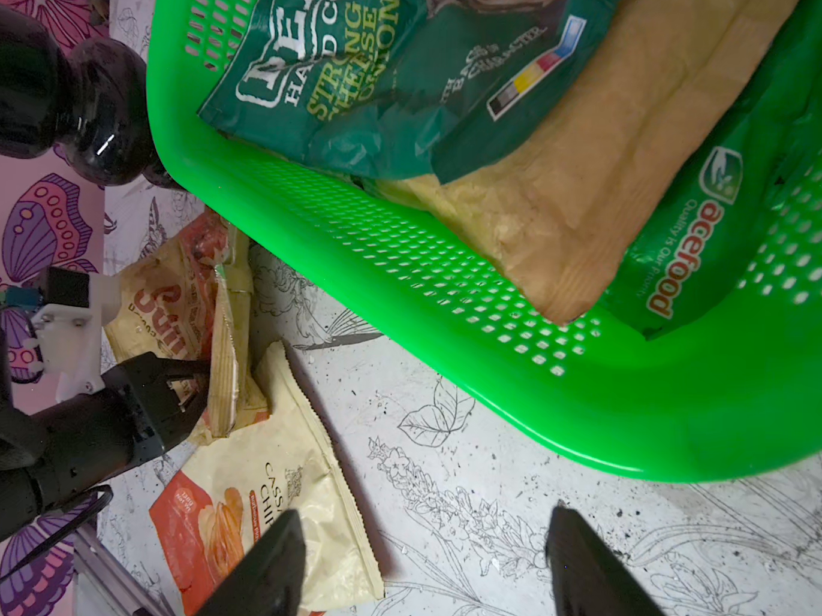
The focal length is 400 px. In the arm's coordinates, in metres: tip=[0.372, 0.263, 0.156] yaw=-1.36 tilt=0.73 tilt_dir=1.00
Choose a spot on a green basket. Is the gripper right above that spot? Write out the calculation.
Green basket: pixel (548, 399)
Spot straight below the gripper: (576, 412)
Gap right in the image ≈ 0.013 m (measured parallel to the ground, though from here the point appears left of the landing spot)
Gap up in the image ≈ 0.024 m
Image right, in the arm's axes = (cos(yaw), sin(yaw)) = (cos(-1.36), sin(-1.36)) = (0.209, -0.978)
Image up, in the arm's axes = (-sin(yaw), cos(yaw)) = (0.978, 0.209)
Move = gap right × image right + gap up × image up = 0.013 × (0.209, -0.978) + 0.024 × (0.978, 0.209) = (0.026, -0.008) m
New position = tip + move = (0.372, 0.263) + (0.026, -0.008) = (0.398, 0.255) m
Distance to move = √(0.026² + (-0.008)²) = 0.027 m
Lined up (within 0.02 m)? 0.027 ≥ 0.02, so no
